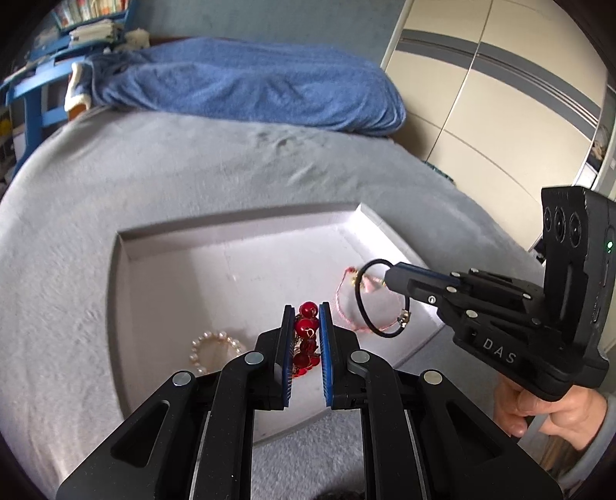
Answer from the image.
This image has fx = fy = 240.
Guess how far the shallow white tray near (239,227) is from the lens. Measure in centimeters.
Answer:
about 23.4 cm
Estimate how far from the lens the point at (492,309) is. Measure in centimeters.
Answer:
about 10.0 cm
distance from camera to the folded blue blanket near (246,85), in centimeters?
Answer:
about 64.6 cm
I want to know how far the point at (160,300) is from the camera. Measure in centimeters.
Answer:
about 16.9 cm
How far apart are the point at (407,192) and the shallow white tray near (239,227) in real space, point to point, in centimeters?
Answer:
about 44.5 cm
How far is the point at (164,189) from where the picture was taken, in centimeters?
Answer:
about 28.1 cm
